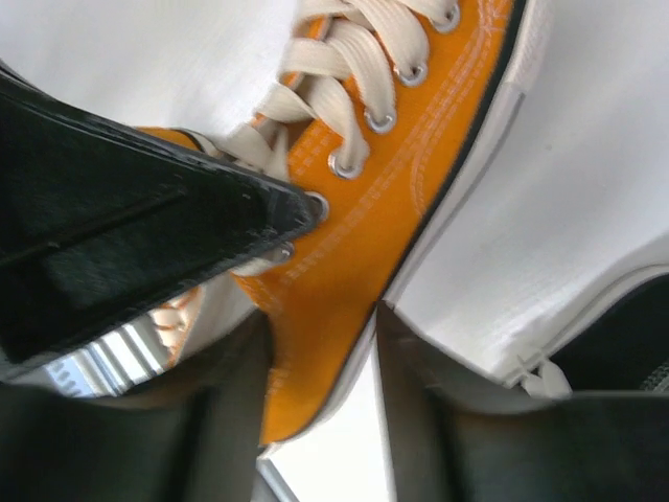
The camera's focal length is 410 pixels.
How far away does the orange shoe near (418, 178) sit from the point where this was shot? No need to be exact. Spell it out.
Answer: five inches
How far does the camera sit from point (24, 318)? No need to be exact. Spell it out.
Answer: four inches
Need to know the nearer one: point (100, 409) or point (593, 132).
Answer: point (100, 409)
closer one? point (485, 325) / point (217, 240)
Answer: point (217, 240)
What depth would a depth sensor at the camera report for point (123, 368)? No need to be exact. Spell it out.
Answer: fifteen inches
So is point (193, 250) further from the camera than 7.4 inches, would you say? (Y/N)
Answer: N
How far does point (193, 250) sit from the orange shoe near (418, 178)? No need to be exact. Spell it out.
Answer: three inches
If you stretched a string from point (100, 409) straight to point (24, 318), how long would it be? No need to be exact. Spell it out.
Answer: three inches
